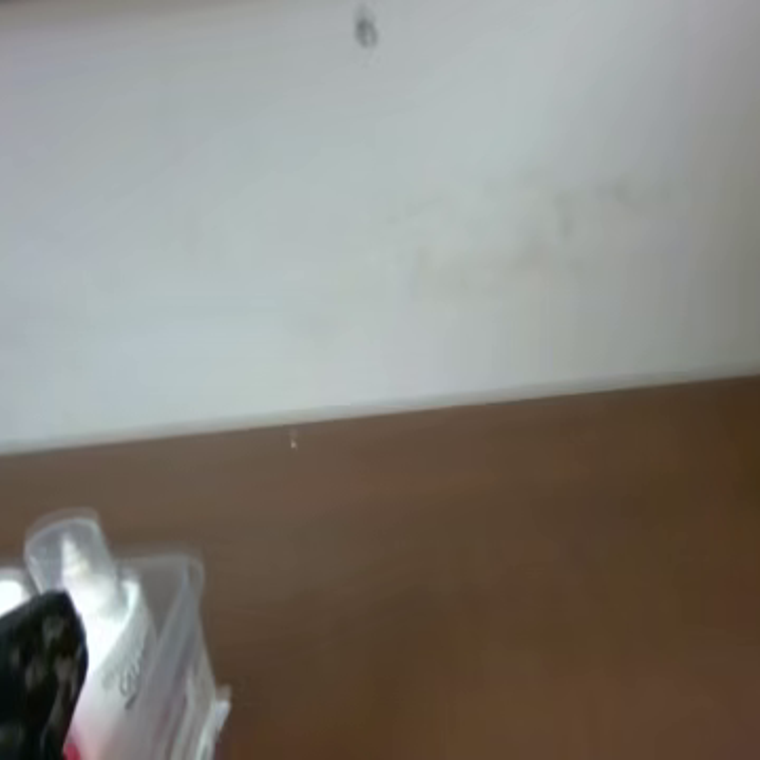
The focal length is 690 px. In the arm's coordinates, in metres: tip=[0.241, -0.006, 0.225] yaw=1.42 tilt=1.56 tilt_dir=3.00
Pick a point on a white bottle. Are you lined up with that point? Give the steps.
White bottle: pixel (68, 558)
Where the gripper would land, going straight down: below the picture
Error right in the picture: about -0.154 m
Error up in the picture: about 0.149 m
Picture right, in the arm's axes = (cos(yaw), sin(yaw)) = (cos(1.42), sin(1.42)) = (0.150, 0.989)
Picture up, in the arm's axes = (-sin(yaw), cos(yaw)) = (-0.989, 0.150)
Move = error right * picture right + error up * picture up = -0.154 * (0.150, 0.989) + 0.149 * (-0.989, 0.150) = (-0.170, -0.130) m
Goal = tip + move = (0.241, -0.006) + (-0.170, -0.130) = (0.071, -0.136) m
Length of the move = sqrt((-0.170)^2 + (-0.130)^2) = 0.214 m
Lined up (within 0.02 m)? 0.214 >= 0.02, so no
